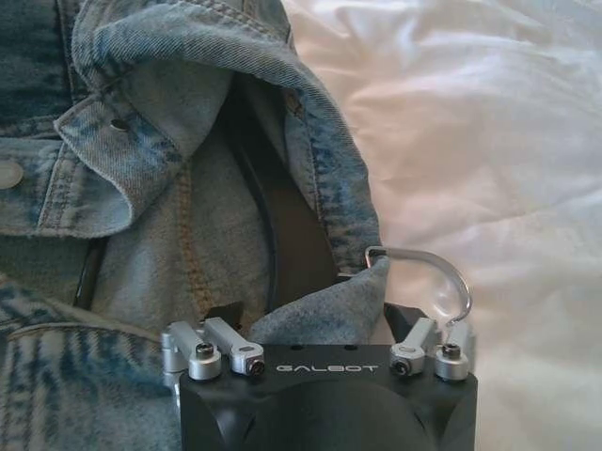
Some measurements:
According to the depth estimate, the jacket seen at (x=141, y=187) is 19.7 centimetres from the camera.
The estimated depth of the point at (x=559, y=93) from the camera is 38.3 centimetres.
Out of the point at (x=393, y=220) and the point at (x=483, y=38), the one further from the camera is the point at (x=483, y=38).
